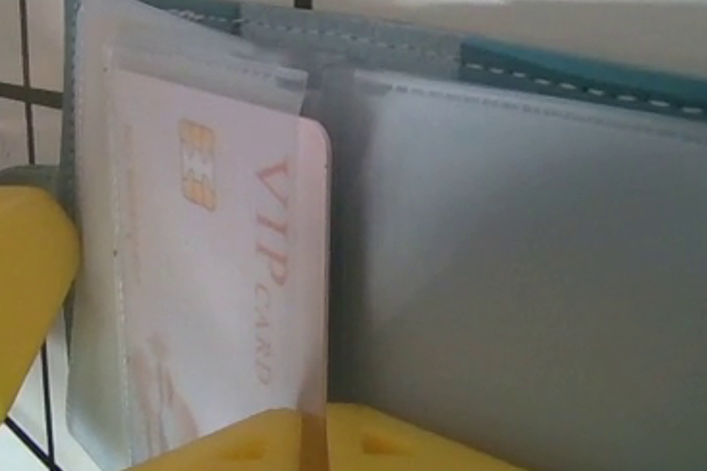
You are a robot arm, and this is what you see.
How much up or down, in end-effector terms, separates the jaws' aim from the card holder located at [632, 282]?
Should be 0.031 metres up.
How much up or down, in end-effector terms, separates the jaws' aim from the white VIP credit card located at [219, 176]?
Should be 0.026 metres up.
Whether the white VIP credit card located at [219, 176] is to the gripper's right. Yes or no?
No.
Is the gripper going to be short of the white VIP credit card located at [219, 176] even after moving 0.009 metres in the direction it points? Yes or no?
Yes.
